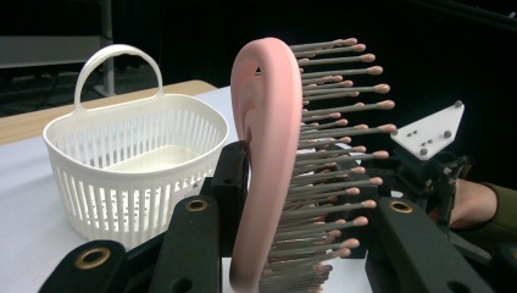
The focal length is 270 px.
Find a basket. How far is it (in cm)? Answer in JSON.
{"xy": [133, 149], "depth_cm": 30.5}
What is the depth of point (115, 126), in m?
0.270
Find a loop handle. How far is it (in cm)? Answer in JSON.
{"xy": [114, 50], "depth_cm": 23.1}
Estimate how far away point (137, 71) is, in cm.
219.7
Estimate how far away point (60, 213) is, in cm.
25.9
